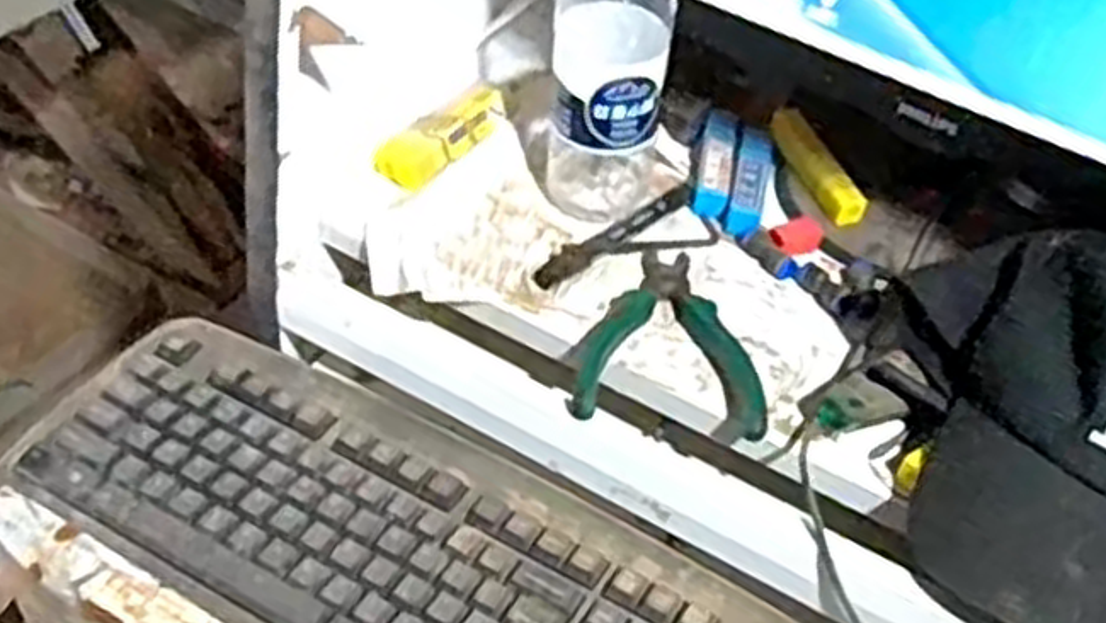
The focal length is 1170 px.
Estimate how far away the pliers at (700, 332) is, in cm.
63.1
